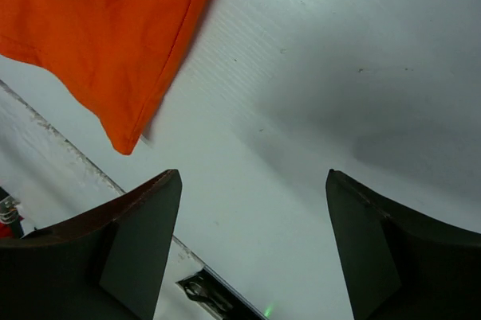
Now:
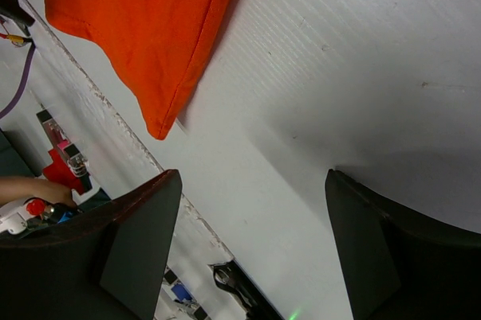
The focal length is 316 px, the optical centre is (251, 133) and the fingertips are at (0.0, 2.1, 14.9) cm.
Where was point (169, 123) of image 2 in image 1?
[136, 137]
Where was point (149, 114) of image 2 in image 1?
[115, 130]
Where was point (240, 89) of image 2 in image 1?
[208, 95]
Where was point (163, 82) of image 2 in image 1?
[131, 98]
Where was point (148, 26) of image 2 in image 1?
[115, 48]
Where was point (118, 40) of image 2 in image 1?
[77, 63]
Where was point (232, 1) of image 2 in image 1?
[200, 19]
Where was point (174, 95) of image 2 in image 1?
[142, 109]
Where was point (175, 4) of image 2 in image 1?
[146, 24]
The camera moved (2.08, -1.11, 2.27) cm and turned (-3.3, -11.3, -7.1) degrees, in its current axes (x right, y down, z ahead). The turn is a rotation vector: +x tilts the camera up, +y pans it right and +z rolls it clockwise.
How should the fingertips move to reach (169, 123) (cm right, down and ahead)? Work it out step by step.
In image 1: (136, 137)
Lens distortion: small
Corrected for the turn = (136, 137) rotated by (3.3, 11.3, 7.1) degrees = (204, 109)
Disparity in x = 204 - 169 = 35 px
Pixels from centre = 204 - 251 = -47 px
Depth = (focal length × move right - pixels from centre × move ahead) / disparity = (316 × 2.08 - (-47) × 2.27) / 35 = (657.28 - (-106.69)) / 35 = 763.97 / 35 = 21.8 cm
Right of the camera = (x - centre x) × depth / focal length = (169 - 251) × 21.8 / 316 = -5.7 cm
Down from the camera = (y - centre y) × depth / focal length = (123 - 133) × 21.8 / 316 = -0.7 cm
Offset = (right, down, depth) - fingertips = (-5.7, -0.7, 21.8) - (0.0, 2.1, 14.9) = (-5.7, -2.8, 6.9) cm
Is that point where the fingertips would close? no
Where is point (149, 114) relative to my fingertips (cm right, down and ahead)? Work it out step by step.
In image 1: (115, 130)
Lens distortion: small
Corrected for the turn = (115, 130) rotated by (3.3, 11.3, 7.1) degrees = (186, 100)
Disparity in x = 186 - 149 = 37 px
Pixels from centre = 186 - 251 = -65 px
Depth = (focal length × move right - pixels from centre × move ahead) / disparity = (316 × 2.08 - (-65) × 2.27) / 37 = (657.28 - (-147.55)) / 37 = 804.83 / 37 = 21.8 cm
Right of the camera = (x - centre x) × depth / focal length = (149 - 251) × 21.8 / 316 = -7.0 cm
Down from the camera = (y - centre y) × depth / focal length = (114 - 133) × 21.8 / 316 = -1.3 cm
Offset = (right, down, depth) - fingertips = (-7.0, -1.3, 21.8) - (0.0, 2.1, 14.9) = (-7.0, -3.4, 6.9) cm
Is that point where the fingertips would close? no
